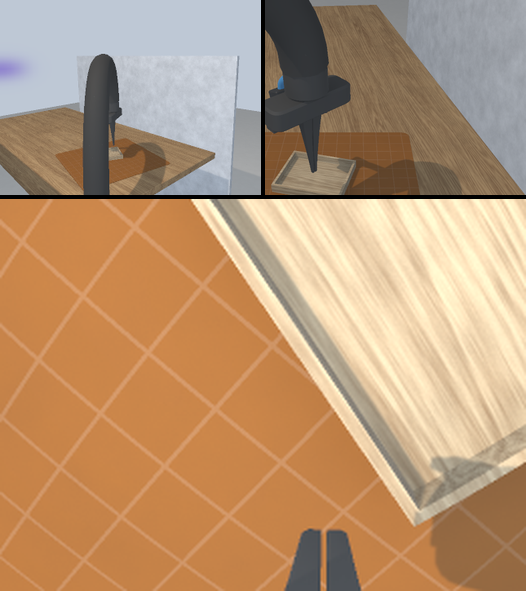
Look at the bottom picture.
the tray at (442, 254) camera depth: 15.7 centimetres
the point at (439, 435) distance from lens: 17.4 centimetres
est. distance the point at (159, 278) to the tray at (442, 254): 8.3 centimetres
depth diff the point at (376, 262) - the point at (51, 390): -2.5 centimetres
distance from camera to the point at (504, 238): 15.3 centimetres
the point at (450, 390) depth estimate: 16.9 centimetres
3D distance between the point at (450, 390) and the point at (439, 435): 1.5 centimetres
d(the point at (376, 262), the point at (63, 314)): 9.7 centimetres
